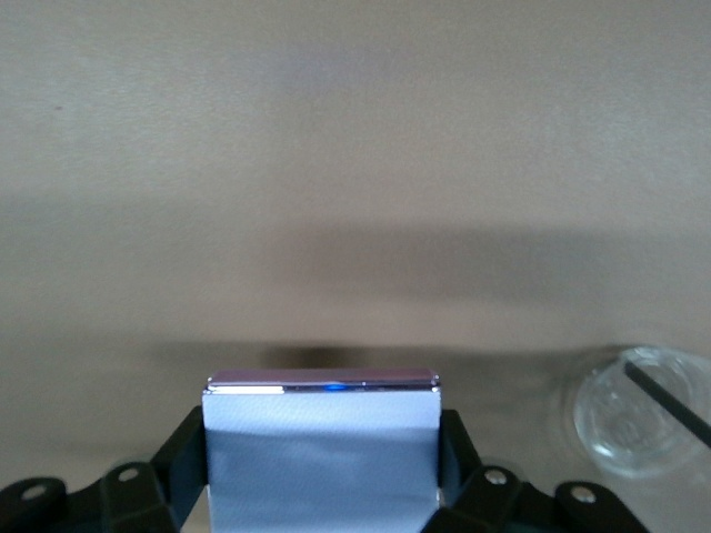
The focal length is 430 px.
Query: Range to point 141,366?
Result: About 18.1 cm.
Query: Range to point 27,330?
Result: About 17.5 cm.
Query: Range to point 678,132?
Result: About 17.0 cm.
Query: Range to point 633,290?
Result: About 18.3 cm.
